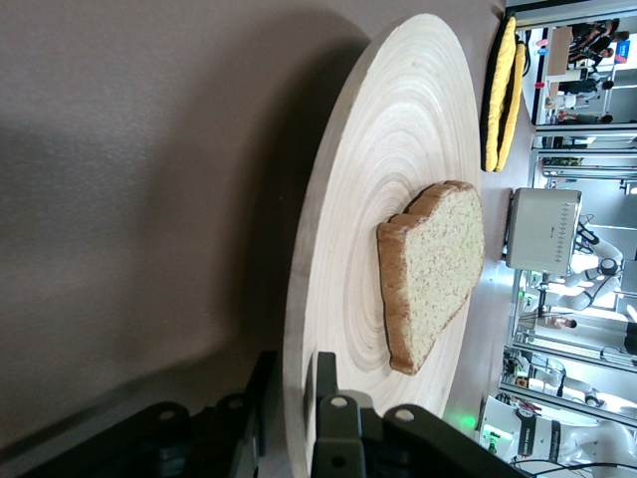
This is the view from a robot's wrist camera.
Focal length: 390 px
Question: closer one? pixel <88, 29> / the bread
Answer: Pixel <88, 29>.

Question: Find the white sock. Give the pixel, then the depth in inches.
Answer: Not found.

Question: how far away is pixel <501, 189> from pixel <462, 170>
Answer: 26.3 inches.

Question: Looking at this photo, what's the depth of pixel <101, 252>?
Answer: 4.4 inches.

